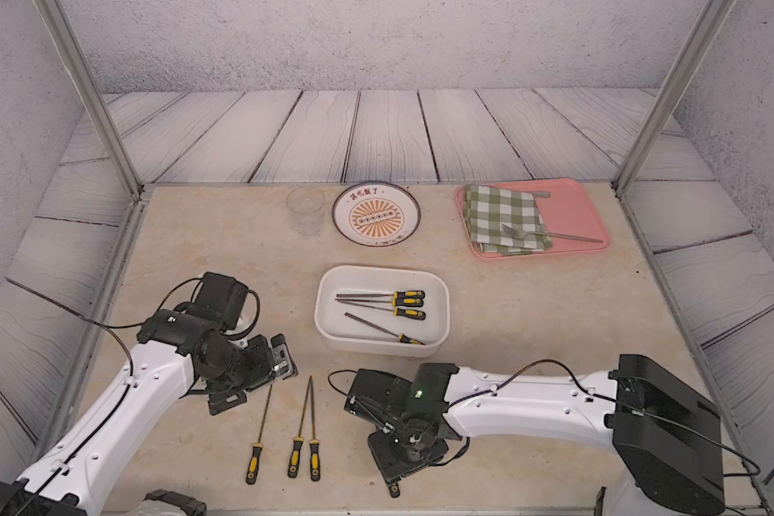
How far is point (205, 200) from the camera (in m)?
1.222
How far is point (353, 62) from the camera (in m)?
1.034
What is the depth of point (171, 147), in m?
1.190
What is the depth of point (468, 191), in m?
1.194
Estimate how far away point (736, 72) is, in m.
0.909
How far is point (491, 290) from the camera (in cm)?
104.8
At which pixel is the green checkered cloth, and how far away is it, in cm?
(487, 210), 116.8 cm
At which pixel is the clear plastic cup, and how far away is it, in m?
(305, 205), 1.149 m
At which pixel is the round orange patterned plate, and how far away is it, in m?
(374, 212), 1.179 m
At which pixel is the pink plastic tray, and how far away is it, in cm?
(572, 221), 116.1 cm
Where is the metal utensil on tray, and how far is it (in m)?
(514, 233), 1.125 m
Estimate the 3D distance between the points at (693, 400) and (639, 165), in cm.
85.0
